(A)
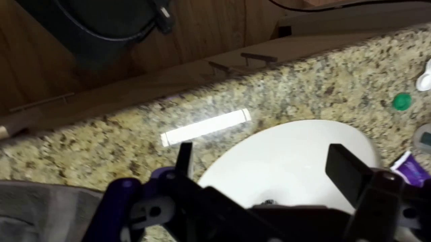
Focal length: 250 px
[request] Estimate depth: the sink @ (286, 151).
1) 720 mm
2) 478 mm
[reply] 2)
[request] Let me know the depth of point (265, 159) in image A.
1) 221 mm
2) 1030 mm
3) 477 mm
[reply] 3)
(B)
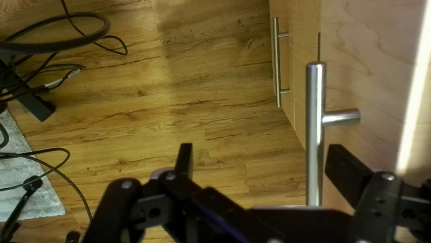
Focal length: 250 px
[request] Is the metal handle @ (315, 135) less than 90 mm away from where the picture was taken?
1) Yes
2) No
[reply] 2)
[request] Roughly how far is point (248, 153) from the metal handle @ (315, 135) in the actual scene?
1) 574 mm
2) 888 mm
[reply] 2)
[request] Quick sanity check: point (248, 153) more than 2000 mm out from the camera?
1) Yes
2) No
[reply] 2)
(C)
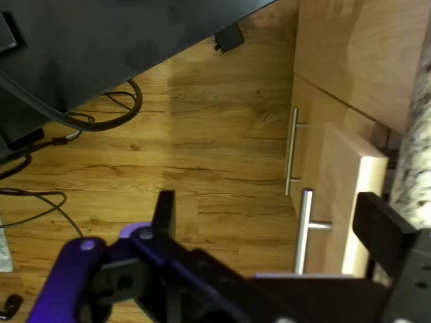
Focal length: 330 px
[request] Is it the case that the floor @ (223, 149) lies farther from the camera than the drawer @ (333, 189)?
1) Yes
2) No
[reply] 1)
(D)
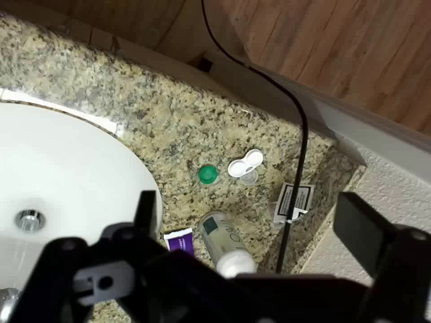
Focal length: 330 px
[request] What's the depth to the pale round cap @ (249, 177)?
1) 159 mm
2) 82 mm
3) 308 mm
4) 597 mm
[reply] 4)
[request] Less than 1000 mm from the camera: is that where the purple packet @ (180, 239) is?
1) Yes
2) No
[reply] 1)
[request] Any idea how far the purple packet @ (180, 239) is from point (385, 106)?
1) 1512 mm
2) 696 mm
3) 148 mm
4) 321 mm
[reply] 1)
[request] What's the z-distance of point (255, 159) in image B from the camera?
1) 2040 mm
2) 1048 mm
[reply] 2)
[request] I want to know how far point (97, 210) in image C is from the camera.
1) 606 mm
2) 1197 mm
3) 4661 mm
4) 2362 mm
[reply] 2)
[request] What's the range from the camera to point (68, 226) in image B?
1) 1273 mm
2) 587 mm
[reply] 1)
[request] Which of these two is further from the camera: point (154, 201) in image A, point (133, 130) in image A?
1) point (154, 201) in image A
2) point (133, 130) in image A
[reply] 2)
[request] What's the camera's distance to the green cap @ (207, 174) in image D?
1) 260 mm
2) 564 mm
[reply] 2)
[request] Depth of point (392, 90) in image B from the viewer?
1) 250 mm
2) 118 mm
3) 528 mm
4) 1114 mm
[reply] 2)
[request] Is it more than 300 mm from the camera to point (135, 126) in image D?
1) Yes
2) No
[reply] 1)
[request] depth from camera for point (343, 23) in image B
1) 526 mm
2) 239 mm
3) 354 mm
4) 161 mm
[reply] 4)
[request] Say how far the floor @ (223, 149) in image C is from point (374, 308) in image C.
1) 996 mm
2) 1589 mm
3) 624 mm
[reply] 1)
